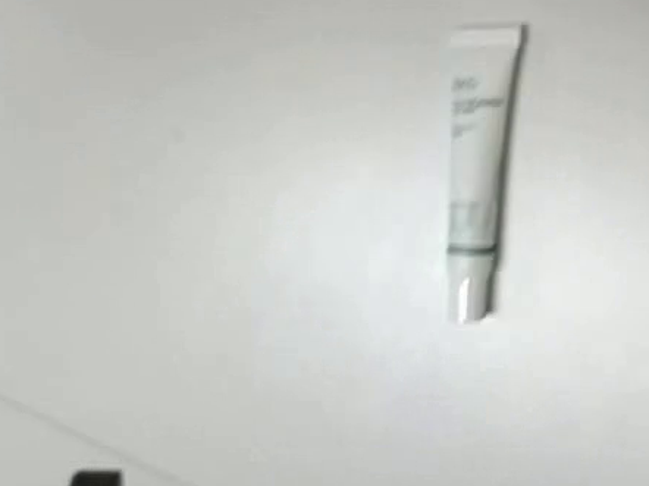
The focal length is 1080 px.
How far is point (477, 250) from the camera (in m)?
0.522
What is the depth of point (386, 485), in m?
0.599
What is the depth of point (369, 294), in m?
0.576
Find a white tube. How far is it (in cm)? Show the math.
Position in the image: (488, 49)
Opposite edges: (452, 317), (489, 28)
Size in pixels = √((489 - 452)² + (317 - 28)²) = 291 px
Physical size ≈ 13.9 cm
Distance from the camera = focal length × physical size / size in pixels = 1080 × 13.9 / 291 = 51.6 cm
